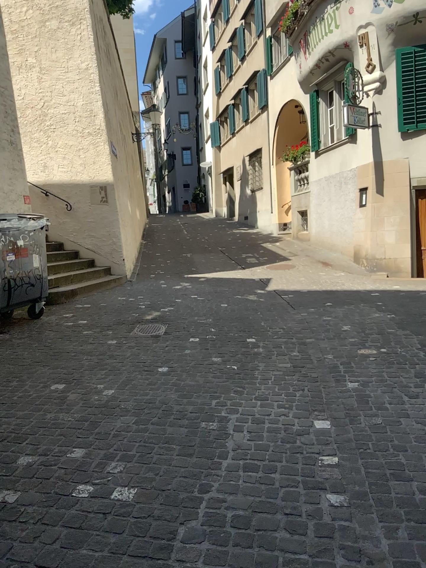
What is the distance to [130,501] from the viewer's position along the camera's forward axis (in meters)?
2.16

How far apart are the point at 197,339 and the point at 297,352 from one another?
110 centimetres

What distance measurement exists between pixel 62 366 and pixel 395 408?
2692mm

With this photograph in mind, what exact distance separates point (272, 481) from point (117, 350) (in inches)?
101

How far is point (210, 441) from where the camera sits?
269 cm

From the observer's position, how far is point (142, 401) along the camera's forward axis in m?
3.28

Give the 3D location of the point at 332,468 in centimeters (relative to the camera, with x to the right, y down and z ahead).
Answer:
(60, 93, 238)

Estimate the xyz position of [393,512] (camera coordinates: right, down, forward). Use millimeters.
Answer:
(765, 984, 2027)

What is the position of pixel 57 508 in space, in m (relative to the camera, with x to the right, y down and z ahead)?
(-0.70, 1.01, 2.13)

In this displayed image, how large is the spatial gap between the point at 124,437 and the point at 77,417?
0.46 m

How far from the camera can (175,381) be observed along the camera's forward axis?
3672 mm

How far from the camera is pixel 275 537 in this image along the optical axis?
191 centimetres

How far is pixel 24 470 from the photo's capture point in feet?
8.02

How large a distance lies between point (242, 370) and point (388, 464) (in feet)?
5.48

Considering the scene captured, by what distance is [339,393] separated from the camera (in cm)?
335

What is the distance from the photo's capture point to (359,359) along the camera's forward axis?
4.06 metres

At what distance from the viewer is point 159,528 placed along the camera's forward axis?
198cm
